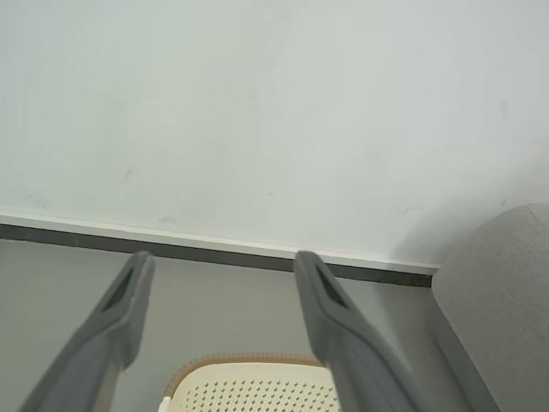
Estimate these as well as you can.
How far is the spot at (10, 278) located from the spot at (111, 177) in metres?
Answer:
0.279 m
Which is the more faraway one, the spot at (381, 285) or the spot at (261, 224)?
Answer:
the spot at (381, 285)
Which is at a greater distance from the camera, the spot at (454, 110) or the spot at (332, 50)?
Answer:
the spot at (454, 110)
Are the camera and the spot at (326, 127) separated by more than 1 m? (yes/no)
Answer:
no
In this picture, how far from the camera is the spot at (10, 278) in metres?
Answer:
0.577 m
